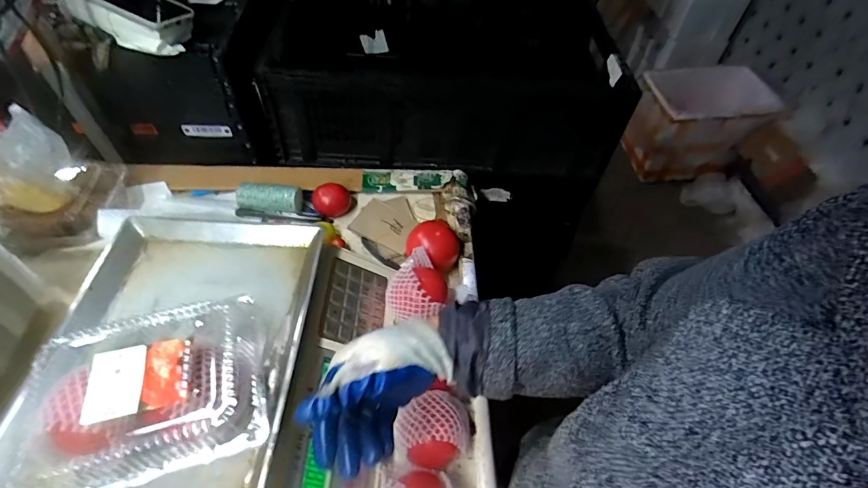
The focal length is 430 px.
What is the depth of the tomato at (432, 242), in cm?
66.0
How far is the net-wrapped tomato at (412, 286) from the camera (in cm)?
59.2
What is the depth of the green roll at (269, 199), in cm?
71.4
